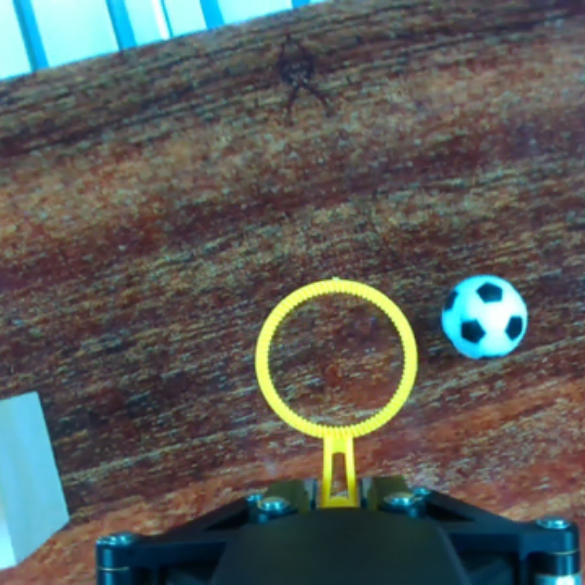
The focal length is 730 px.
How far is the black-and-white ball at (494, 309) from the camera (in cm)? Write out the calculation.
Physical size ≈ 3.4 cm
Edge pixels: (452, 344), (518, 291)
Size in the image = √((518 − 452)² + (344 − 291)²) = 85 px
Distance = focal length × physical size ÷ size in the image = 730 × 3.4 ÷ 85 = 29.2 cm
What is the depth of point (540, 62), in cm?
32.9
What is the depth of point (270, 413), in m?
0.324
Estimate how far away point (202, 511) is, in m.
0.323
